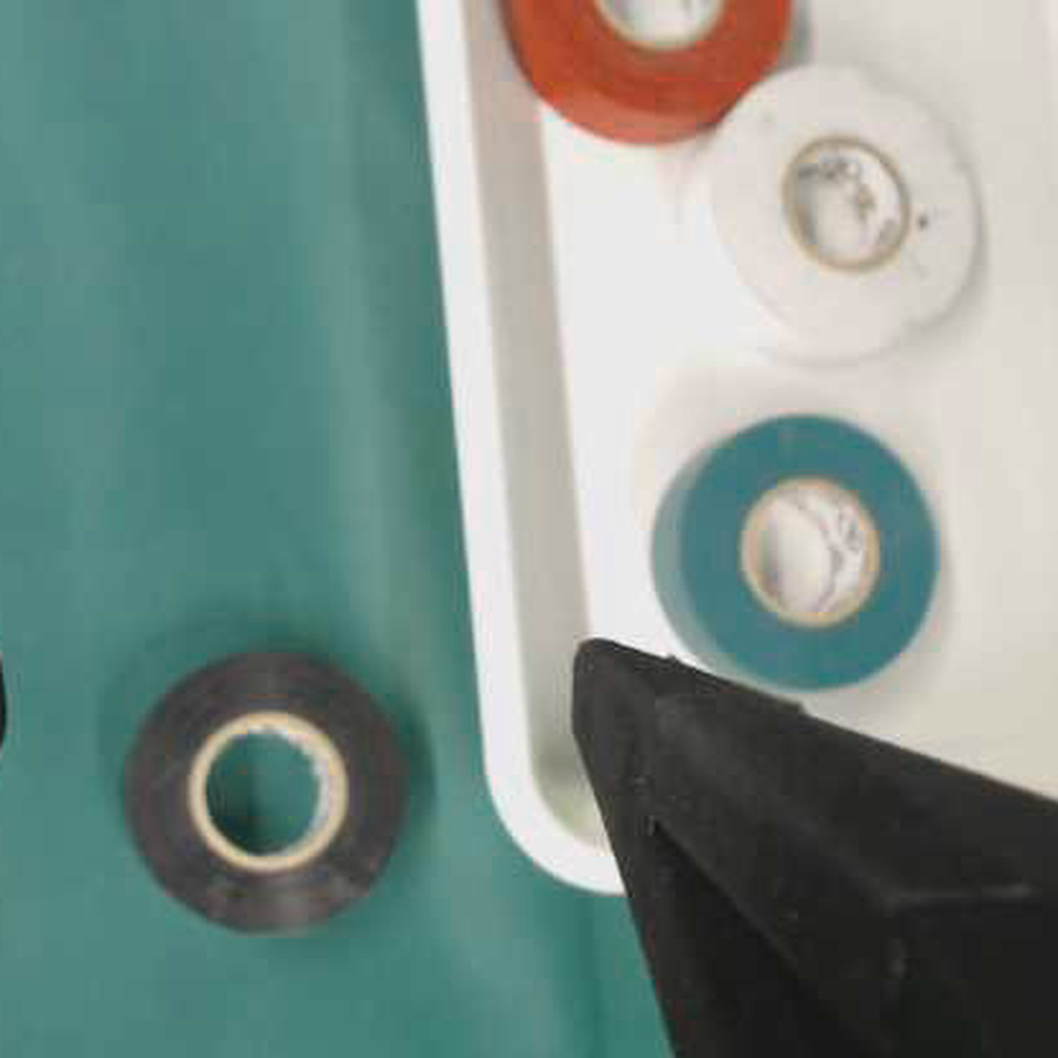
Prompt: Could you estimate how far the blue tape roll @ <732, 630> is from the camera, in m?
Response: 0.409 meters

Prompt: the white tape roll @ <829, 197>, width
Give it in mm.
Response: 77 millimeters

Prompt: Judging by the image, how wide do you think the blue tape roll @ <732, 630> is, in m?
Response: 0.073 meters

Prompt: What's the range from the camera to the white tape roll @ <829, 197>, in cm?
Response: 44.4 centimeters

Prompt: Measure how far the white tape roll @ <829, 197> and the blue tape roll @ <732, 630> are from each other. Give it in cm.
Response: 12.6 centimeters

